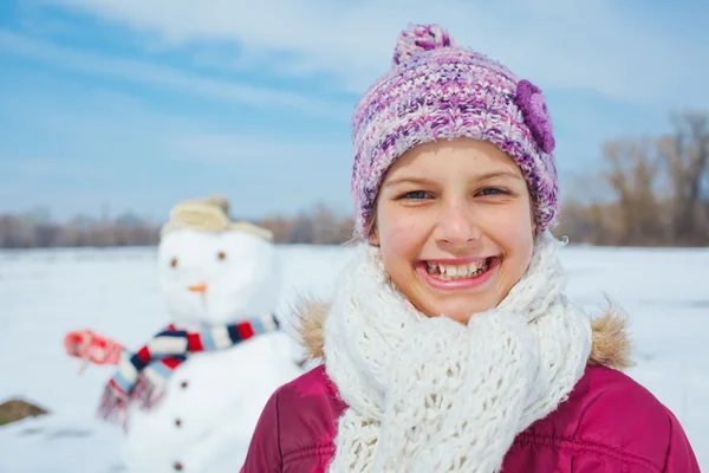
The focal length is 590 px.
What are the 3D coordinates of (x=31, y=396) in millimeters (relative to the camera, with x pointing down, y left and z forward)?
(1214, 2451, 4500)

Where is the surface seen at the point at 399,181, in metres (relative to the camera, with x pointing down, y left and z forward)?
(-0.11, -0.09, 1.23)

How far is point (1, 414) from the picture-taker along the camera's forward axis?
4.09 metres

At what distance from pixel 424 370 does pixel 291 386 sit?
1.47 ft

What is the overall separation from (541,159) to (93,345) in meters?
2.66

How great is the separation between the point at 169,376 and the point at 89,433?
1310 mm

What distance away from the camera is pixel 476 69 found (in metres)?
1.25

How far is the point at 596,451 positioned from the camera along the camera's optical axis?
1135 mm

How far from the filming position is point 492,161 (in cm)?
119

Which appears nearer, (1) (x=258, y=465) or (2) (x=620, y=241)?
(1) (x=258, y=465)

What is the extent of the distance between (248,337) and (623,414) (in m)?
2.17

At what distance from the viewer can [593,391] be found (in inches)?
47.3

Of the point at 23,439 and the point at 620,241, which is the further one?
the point at 620,241

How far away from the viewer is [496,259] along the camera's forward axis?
4.05 ft

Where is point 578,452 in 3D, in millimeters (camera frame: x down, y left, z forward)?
(418, -434, 1149)

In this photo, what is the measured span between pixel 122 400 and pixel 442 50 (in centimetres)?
249

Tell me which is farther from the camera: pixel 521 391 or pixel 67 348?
pixel 67 348

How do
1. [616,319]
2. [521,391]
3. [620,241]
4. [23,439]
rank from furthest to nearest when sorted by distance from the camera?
[620,241]
[23,439]
[616,319]
[521,391]

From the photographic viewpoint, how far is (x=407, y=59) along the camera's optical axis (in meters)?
1.38

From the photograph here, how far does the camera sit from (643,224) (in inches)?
1144

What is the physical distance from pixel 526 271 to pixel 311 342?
59 centimetres

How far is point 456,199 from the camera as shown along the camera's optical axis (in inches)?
46.3

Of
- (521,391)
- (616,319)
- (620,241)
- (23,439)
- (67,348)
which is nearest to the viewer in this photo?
(521,391)
